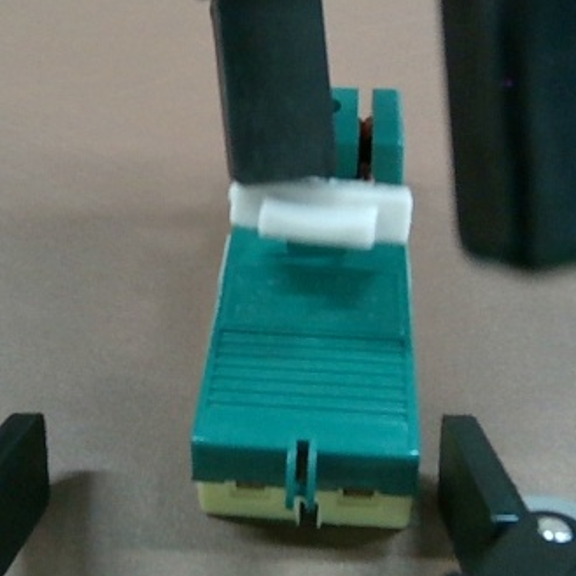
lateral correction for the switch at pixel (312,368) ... right
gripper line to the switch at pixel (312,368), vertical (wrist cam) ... up: 3.1 cm
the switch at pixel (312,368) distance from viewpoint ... 13.6 cm
